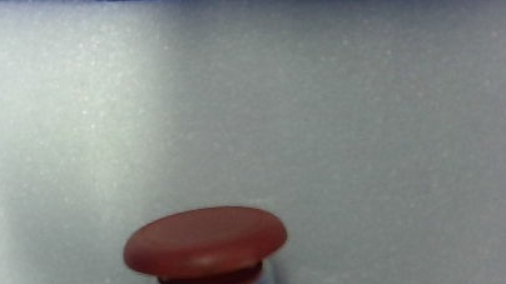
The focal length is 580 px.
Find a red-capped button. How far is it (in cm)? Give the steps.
Position in the image: (202, 243)
Edge pixels: (124, 254), (286, 231)
Span in the image = √((286 − 124)² + (254 − 231)²) = 164 px
True span ≈ 3.9 cm
Distance from the camera = focal length × true span / span in the image = 580 × 3.9 / 164 = 13.8 cm
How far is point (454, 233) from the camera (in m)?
0.159
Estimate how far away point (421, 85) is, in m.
0.159
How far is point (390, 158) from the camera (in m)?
0.159
